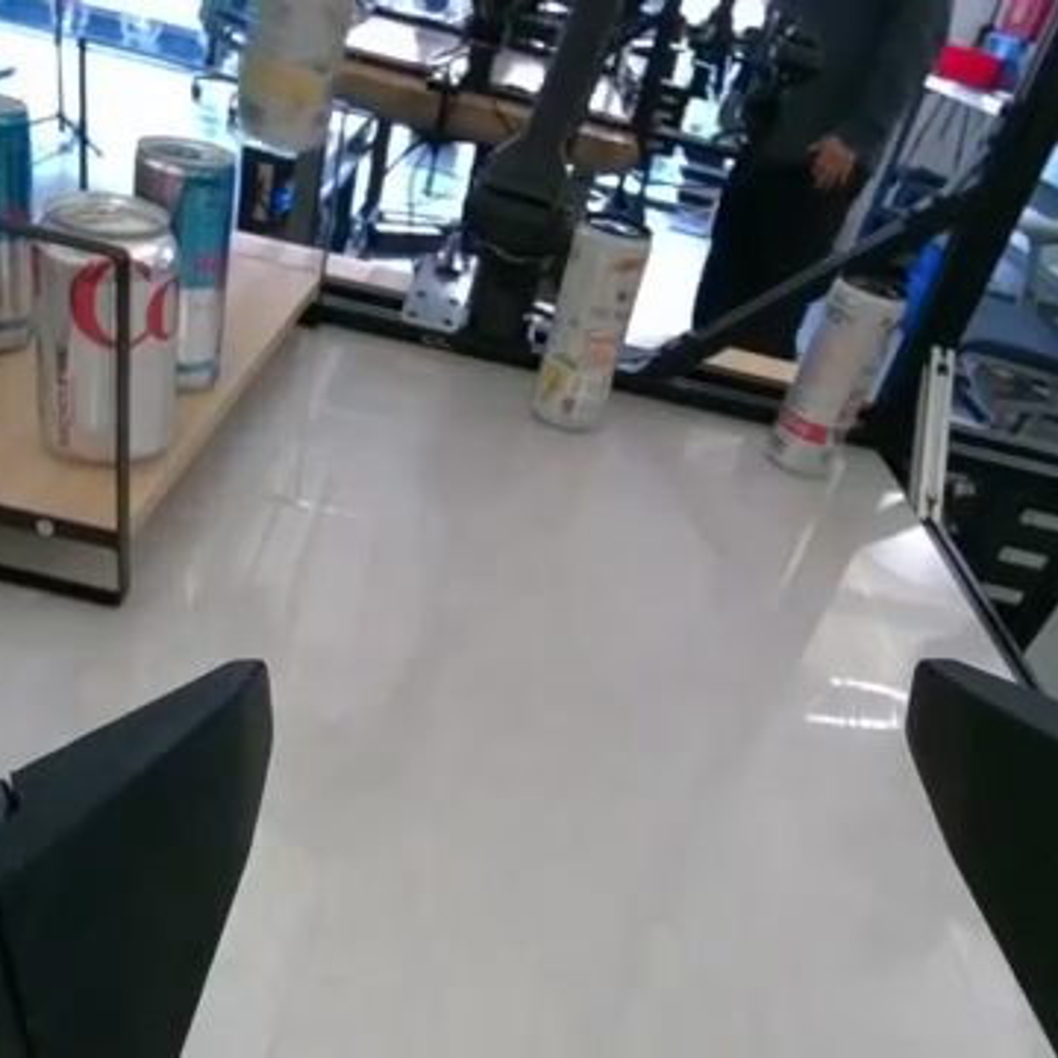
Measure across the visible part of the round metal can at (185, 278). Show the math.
Real size ≈ 13.9 cm
Opposite edges: (185, 139), (185, 389)
Size in pixels = 389 - 139 = 250 px
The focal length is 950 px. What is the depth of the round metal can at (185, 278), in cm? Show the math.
Distance from the camera = focal length × real size / size in pixels = 950 × 13.9 / 250 = 52.8 cm
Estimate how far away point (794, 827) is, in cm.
46.8
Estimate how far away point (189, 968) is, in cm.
8.6
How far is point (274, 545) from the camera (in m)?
0.553
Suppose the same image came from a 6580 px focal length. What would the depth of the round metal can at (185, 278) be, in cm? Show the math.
Distance from the camera = focal length × real size / size in pixels = 6580 × 13.9 / 250 = 365.8 cm
